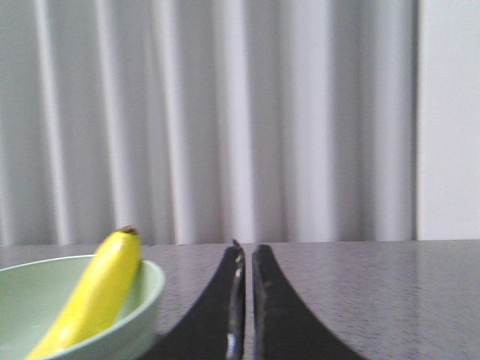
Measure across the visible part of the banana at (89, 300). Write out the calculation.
True size ≈ 4.3 cm
Opposite edges: (73, 290), (115, 317)
Size in the image = √((115 − 73)² + (317 − 290)²) = 50 px
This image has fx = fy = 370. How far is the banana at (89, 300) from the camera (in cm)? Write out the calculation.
Distance = focal length × true size / size in the image = 370 × 4.3 / 50 = 31.8 cm
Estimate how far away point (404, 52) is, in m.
0.62
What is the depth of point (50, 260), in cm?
36.6
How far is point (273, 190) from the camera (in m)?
0.72
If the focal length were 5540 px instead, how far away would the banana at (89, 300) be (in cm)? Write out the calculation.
Distance = focal length × true size / size in the image = 5540 × 4.3 / 50 = 476.4 cm
